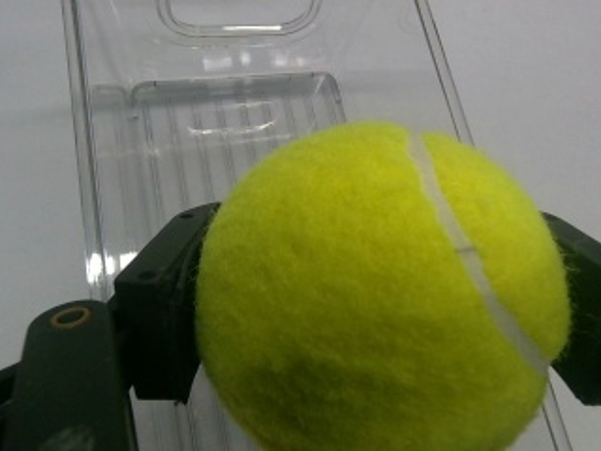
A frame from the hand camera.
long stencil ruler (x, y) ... long stencil ruler not visible
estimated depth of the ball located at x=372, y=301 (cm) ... 5
